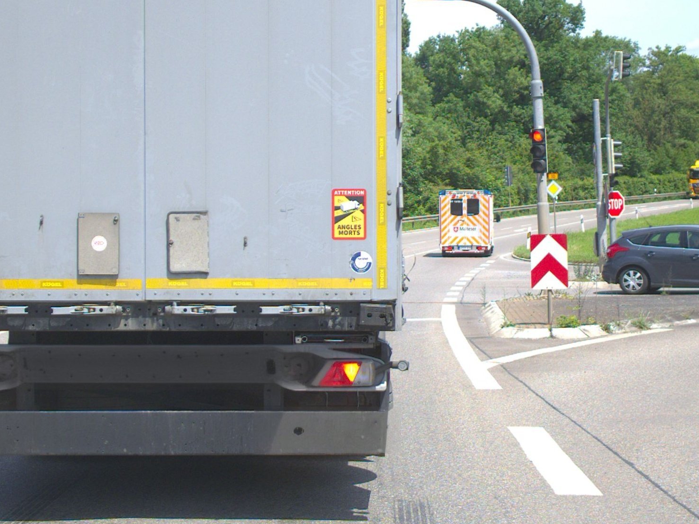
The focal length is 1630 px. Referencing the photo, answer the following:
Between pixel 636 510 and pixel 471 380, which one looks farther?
pixel 471 380

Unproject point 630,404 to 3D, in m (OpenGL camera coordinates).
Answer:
(2.42, -1.22, -14.06)

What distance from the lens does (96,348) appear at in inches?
393

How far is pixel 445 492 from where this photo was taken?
9427 millimetres

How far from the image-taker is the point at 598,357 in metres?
19.0

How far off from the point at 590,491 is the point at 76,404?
9.75 ft

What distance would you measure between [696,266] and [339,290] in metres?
27.2

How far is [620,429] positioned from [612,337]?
9.68 meters

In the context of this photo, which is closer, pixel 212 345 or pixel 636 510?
pixel 636 510

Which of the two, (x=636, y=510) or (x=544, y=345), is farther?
(x=544, y=345)

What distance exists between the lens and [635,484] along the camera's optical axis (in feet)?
31.8

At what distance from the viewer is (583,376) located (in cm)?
1670

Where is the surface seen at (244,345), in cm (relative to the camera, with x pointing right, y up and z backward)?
(-88, -69, -1357)

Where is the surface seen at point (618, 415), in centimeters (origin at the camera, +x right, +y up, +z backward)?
(219, -124, -1328)

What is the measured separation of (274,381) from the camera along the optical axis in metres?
8.28

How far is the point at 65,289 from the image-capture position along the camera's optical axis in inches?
314

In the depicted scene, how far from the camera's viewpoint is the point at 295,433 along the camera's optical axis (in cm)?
811

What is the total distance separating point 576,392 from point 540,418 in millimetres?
2201

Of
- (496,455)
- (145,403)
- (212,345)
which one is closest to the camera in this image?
(145,403)

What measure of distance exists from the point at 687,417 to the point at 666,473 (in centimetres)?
309

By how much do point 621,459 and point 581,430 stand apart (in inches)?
67.2

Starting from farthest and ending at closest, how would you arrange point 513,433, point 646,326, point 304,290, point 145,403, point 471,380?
point 646,326, point 471,380, point 513,433, point 145,403, point 304,290

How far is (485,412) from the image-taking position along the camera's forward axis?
13383mm
